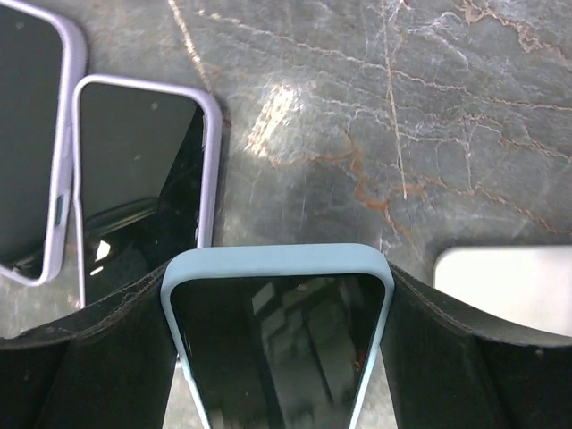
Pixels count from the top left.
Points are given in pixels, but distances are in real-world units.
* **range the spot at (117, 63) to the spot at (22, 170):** 0.08 metres
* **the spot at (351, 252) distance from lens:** 0.11 metres
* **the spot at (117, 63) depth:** 0.17 metres
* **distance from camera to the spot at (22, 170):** 0.19 metres
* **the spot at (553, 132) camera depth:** 0.14 metres
